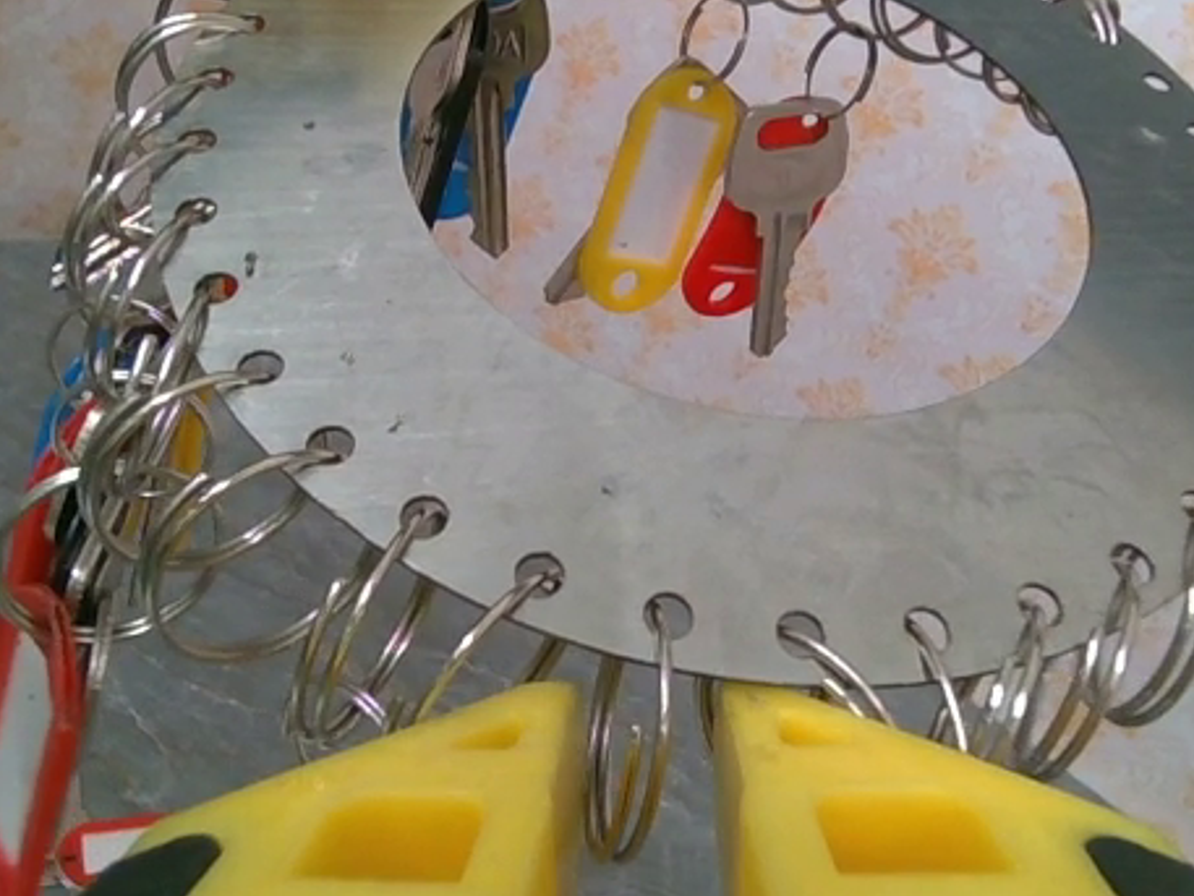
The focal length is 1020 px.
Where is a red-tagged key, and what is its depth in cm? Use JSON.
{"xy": [16, 764], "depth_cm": 11.2}
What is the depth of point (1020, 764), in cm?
9.0
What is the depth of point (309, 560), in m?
0.490
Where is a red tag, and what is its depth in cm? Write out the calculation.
Location: (719, 280)
Opposite edges: (695, 246), (755, 278)
Size in the image = √((755 − 695)² + (278 − 246)²) = 68 px
Actual size ≈ 1.3 cm
Distance from the camera = focal length × actual size / size in the image = 1020 × 1.3 / 68 = 19.5 cm
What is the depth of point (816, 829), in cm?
6.5
